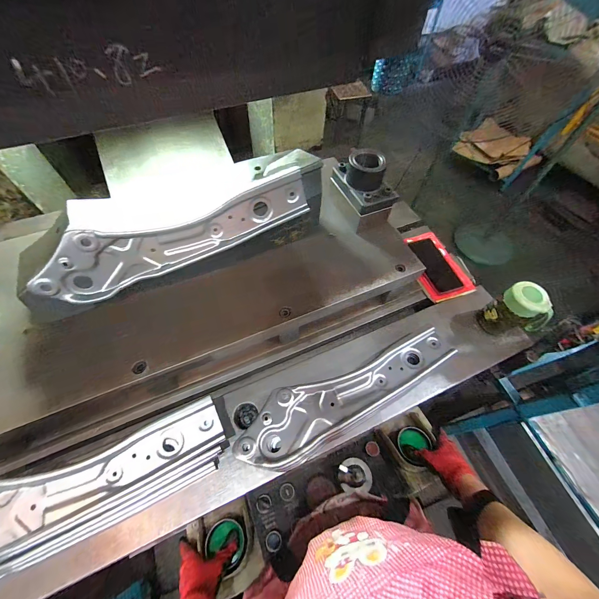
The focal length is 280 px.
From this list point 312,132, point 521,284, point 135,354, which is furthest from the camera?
point 312,132

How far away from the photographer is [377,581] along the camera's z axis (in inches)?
8.69

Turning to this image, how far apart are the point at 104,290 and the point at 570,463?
1.156m

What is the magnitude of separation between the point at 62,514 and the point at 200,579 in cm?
23.4

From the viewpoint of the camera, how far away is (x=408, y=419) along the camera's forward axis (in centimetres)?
64.3

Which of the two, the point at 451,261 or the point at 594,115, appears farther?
the point at 594,115

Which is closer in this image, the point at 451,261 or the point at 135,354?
the point at 135,354

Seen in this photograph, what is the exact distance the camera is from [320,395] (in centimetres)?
49.5

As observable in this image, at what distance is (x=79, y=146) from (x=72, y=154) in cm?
4.5

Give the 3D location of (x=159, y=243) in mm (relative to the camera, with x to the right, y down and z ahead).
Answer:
(-227, -91, 445)

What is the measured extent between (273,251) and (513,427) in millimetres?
890

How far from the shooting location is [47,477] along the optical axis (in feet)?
1.333

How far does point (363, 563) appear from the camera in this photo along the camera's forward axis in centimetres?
24.9

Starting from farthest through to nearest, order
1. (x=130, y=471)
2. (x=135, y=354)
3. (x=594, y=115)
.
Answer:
(x=594, y=115)
(x=135, y=354)
(x=130, y=471)

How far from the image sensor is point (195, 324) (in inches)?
20.43

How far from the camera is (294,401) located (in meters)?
0.486

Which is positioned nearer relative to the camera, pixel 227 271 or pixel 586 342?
pixel 227 271

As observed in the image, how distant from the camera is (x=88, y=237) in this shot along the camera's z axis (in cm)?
39.4

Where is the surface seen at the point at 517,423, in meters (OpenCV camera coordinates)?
(0.637, 0.362, 0.804)

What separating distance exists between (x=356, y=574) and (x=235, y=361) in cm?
37.2

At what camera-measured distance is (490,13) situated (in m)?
1.225

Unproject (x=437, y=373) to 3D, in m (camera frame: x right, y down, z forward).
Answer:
(0.279, 0.149, 0.556)

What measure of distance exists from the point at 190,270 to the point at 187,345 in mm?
139
